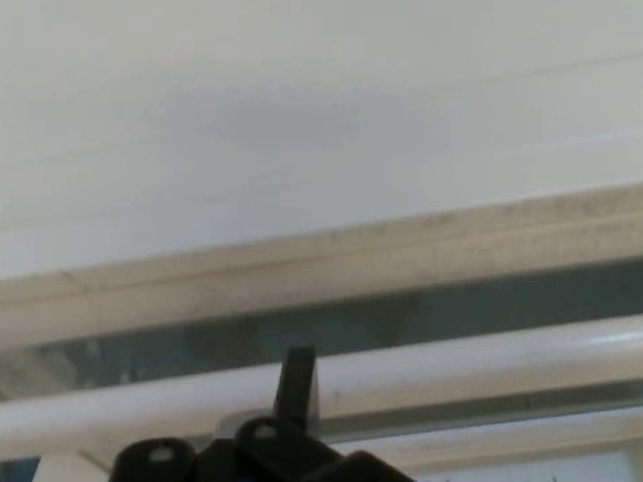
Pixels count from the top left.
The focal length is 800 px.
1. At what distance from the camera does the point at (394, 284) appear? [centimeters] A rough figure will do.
approx. 31 cm
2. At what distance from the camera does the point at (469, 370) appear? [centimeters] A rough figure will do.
approx. 27 cm
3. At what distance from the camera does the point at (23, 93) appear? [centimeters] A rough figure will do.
approx. 35 cm
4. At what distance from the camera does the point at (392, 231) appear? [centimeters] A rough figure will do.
approx. 29 cm
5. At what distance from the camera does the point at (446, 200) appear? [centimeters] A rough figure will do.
approx. 28 cm
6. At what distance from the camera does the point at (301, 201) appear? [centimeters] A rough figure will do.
approx. 29 cm
